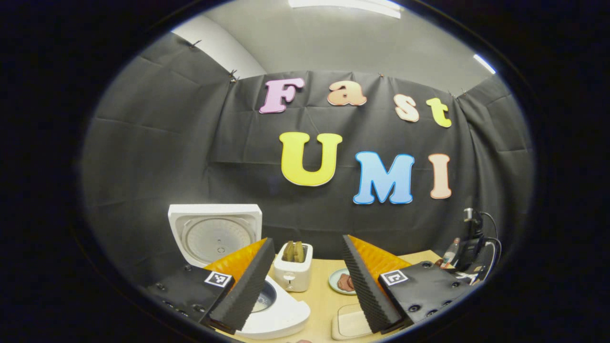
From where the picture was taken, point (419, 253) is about 651 millimeters away.
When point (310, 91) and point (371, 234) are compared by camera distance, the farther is point (310, 91).
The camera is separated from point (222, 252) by 355 millimeters.
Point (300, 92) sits 897 millimeters from the camera.
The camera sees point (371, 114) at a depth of 787 millimeters.
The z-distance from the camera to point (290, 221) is 823 millimeters.
